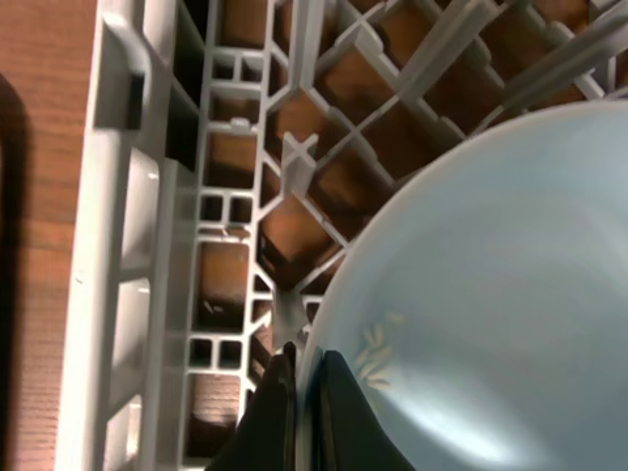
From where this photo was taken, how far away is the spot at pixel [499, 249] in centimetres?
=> 11.5 centimetres
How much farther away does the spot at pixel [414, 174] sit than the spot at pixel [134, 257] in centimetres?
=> 7.2 centimetres
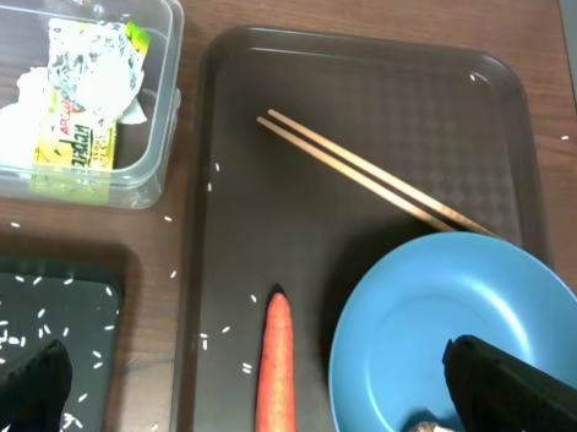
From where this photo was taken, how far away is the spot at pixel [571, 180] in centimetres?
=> 38.8 centimetres
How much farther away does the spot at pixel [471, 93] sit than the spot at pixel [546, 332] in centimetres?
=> 7.6 centimetres
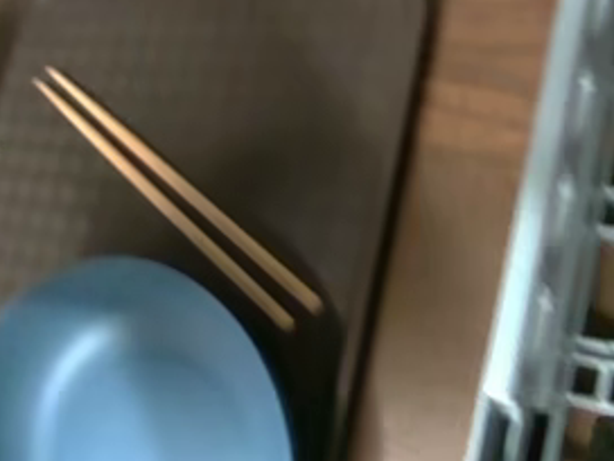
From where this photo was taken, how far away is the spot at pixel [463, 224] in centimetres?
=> 33.5 centimetres
